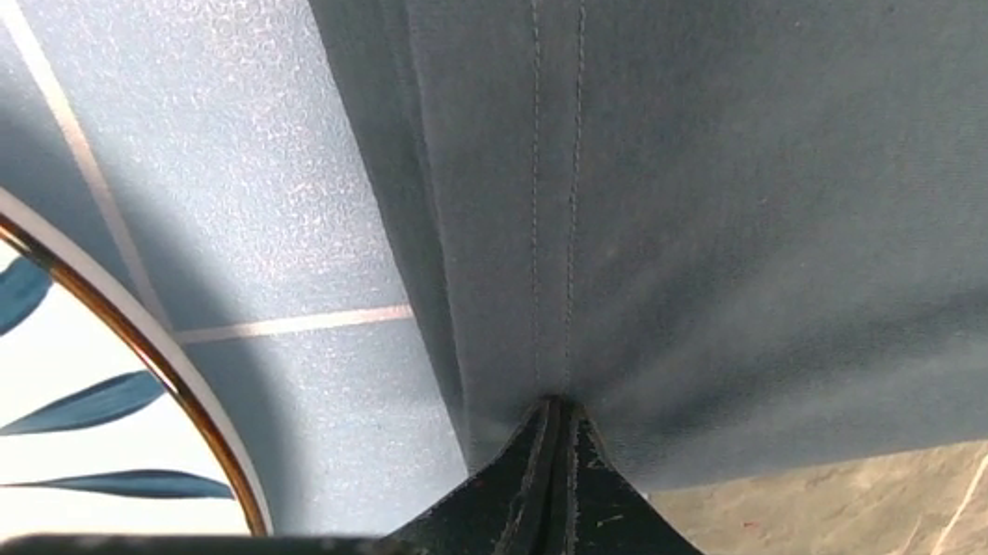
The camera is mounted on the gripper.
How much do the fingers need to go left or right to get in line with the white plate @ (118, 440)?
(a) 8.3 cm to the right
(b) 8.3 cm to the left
(b)
